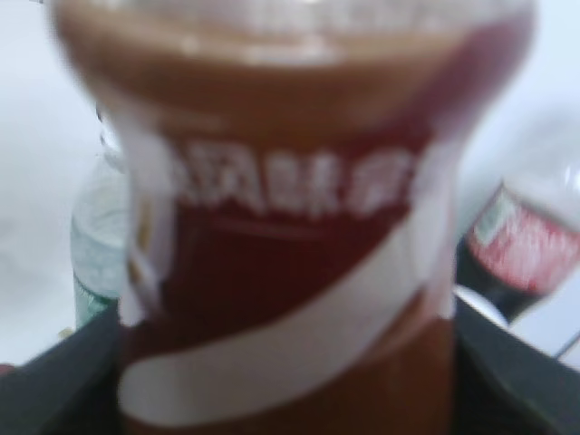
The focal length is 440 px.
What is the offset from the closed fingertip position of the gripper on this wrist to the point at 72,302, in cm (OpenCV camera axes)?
(-13.5, 3.8, 15.8)

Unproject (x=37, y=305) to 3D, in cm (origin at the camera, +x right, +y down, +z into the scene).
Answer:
(-15.4, 6.4, 27.2)

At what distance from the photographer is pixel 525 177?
25.2cm

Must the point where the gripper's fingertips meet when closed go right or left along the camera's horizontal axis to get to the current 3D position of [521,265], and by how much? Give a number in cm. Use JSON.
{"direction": "right", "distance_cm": 12.4}

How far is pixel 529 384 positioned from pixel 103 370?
65mm

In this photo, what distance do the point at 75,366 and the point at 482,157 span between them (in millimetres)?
334

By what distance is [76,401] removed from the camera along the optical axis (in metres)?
0.062

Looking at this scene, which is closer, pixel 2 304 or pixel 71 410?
pixel 71 410

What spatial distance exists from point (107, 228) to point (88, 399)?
0.501 ft

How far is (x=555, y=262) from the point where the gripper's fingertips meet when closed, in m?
0.180

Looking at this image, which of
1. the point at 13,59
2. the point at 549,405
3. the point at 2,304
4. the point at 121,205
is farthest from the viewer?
the point at 13,59

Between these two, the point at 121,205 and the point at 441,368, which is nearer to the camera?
the point at 441,368

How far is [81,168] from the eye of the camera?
0.360m

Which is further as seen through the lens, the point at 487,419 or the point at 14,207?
the point at 14,207

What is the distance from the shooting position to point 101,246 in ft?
0.681

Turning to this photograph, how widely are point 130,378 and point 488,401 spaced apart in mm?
56

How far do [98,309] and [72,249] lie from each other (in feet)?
0.105

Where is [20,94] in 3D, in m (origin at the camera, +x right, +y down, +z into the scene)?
(-0.237, -0.093, 0.392)

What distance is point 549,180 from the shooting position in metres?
0.241

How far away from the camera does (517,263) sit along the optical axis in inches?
9.49

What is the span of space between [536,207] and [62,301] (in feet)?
0.924

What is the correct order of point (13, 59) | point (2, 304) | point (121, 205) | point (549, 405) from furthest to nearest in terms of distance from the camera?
point (13, 59), point (2, 304), point (121, 205), point (549, 405)

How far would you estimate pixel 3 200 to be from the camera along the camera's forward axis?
31.9cm

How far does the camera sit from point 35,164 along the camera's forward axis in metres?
0.352

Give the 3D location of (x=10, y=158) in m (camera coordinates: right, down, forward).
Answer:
(-0.219, -0.033, 0.349)

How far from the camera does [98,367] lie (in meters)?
0.072

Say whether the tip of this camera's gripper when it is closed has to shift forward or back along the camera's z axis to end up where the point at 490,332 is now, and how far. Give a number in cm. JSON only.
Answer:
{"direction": "back", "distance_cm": 3.9}
